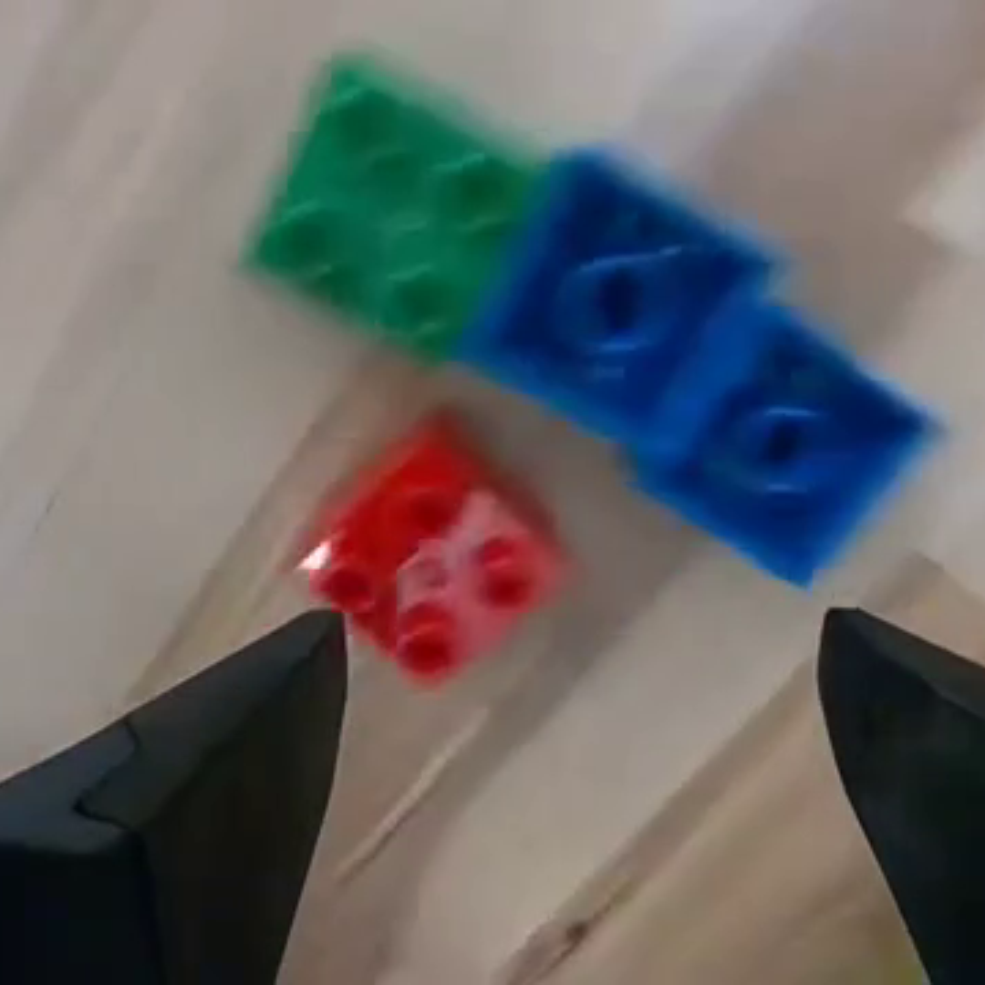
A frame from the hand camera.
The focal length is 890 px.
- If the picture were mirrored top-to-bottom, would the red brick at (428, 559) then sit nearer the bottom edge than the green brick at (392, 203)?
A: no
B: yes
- A
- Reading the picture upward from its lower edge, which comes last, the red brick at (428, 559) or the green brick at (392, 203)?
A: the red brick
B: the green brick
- B
